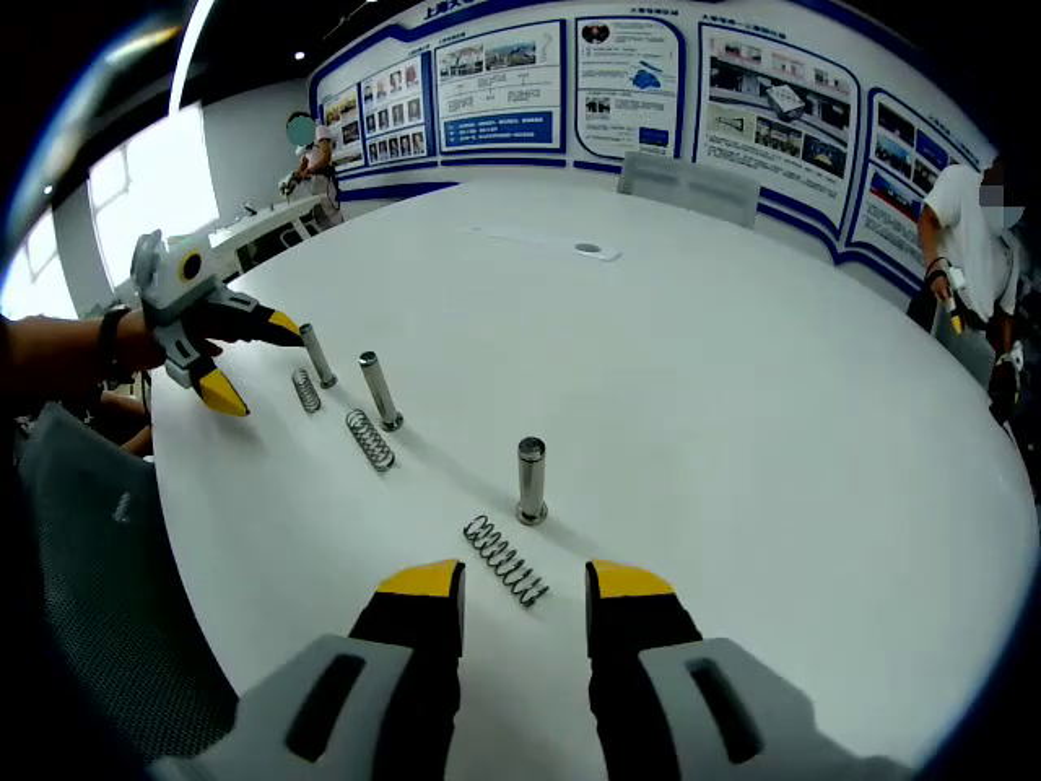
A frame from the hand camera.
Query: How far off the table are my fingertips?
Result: 35mm
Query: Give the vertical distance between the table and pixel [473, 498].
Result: 0mm
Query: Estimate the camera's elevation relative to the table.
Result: 167mm
